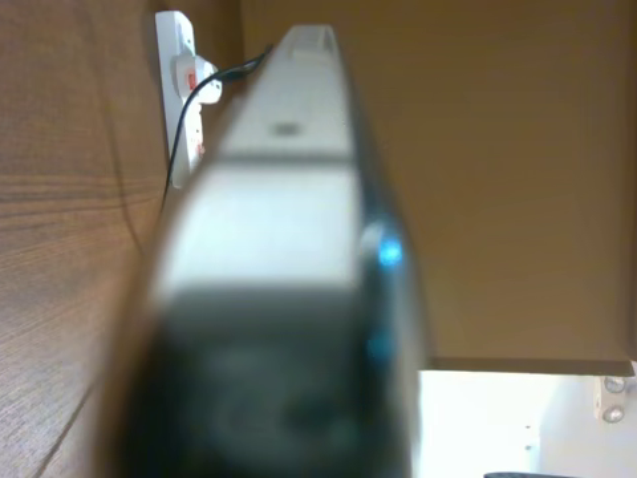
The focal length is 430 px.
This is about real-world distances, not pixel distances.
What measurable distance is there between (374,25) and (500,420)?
2192mm

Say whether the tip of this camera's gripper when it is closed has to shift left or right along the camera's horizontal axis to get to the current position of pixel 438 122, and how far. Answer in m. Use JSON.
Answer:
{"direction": "right", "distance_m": 0.233}

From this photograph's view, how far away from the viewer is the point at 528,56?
0.796m

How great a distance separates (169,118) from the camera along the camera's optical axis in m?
0.512

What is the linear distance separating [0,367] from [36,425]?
0.179 feet

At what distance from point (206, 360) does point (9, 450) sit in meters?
0.279

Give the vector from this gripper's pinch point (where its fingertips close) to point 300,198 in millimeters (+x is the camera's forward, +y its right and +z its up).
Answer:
(-2, -3, 43)

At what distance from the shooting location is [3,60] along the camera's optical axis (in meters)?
0.279

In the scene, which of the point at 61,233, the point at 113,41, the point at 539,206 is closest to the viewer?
the point at 61,233

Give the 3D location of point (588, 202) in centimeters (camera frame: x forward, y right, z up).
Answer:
(83.0, 52.4, 7.1)

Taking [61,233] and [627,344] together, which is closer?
[61,233]

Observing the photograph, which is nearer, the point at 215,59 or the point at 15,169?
the point at 15,169

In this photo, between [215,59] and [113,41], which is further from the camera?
[215,59]

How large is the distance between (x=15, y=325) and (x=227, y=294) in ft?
0.886

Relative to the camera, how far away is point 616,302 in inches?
33.90

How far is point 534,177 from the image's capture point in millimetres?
832

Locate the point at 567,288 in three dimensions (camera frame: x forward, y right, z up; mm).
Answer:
(870, 506, -101)

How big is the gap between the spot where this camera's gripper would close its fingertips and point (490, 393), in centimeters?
247.9

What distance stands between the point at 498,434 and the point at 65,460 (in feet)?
8.094

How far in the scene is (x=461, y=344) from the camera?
927 mm

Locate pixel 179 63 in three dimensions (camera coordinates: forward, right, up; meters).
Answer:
(0.501, -0.162, 0.205)

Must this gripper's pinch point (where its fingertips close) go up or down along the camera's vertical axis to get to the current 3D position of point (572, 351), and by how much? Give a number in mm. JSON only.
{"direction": "down", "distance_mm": 201}

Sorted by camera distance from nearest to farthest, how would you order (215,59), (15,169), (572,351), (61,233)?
1. (15,169)
2. (61,233)
3. (215,59)
4. (572,351)

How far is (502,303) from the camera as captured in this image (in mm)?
894

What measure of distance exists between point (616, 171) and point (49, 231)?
3.027 feet

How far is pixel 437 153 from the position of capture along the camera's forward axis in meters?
0.842

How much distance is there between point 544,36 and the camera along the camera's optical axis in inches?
31.06
